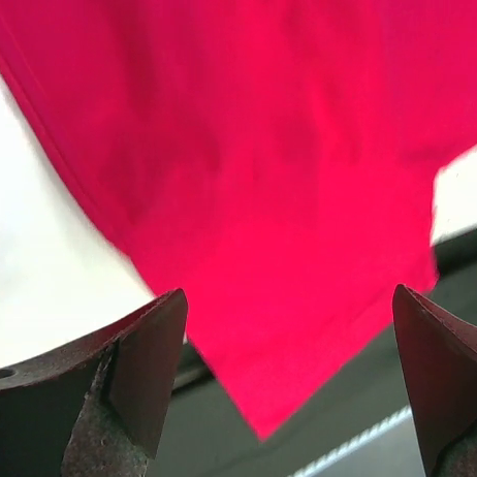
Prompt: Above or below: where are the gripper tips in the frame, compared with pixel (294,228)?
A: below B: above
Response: A

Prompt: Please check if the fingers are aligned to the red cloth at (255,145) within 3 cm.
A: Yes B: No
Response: A

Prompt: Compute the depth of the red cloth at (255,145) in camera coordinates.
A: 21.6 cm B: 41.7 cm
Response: A

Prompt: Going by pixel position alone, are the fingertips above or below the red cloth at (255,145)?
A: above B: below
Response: B

